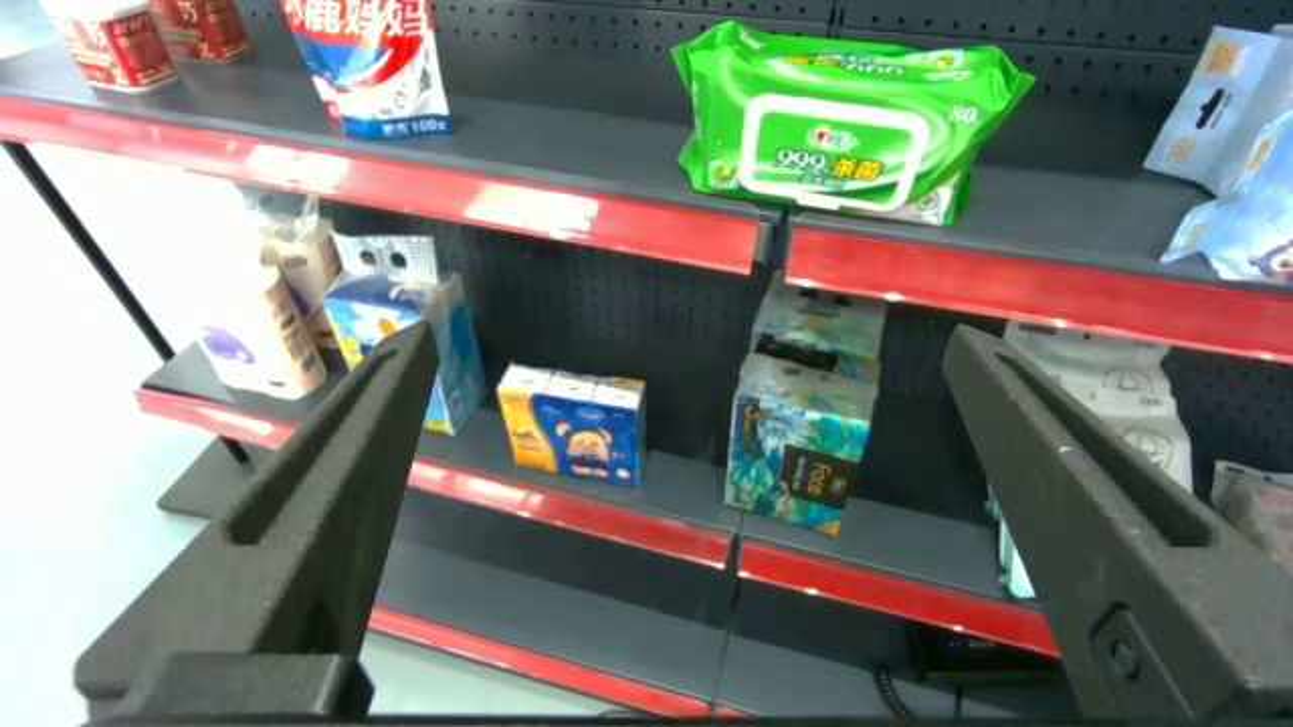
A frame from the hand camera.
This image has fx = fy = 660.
**Tell me the actual length of the green packet. (Unit: mm) Format: JSON**
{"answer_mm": 189}

**width of the green packet in mm? Format: JSON**
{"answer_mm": 108}

**what depth is the green packet at
(Unit: mm) Format: JSON**
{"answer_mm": 422}

